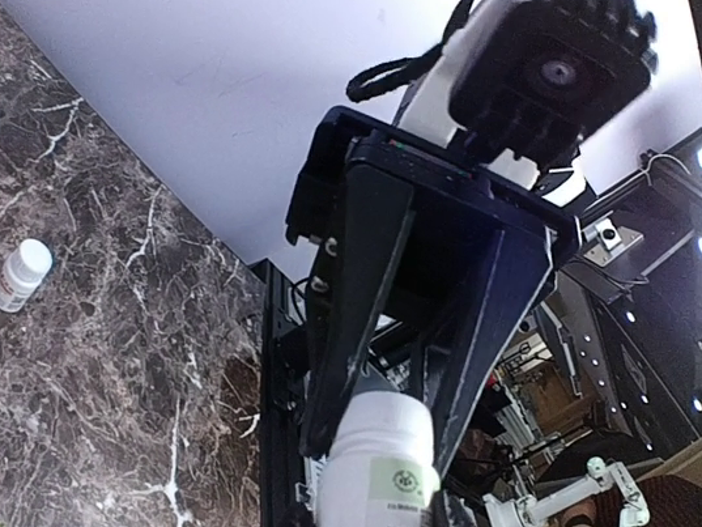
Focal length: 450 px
point (313, 419) depth estimate (millimeters) = 107
point-to-point distance point (422, 455)–point (537, 207) (millimeters) = 98
sensor-to-point (218, 232) distance (millimeters) = 745
point (422, 455) observed depth (millimeters) = 95
point (537, 207) camera distance (millimeters) = 149
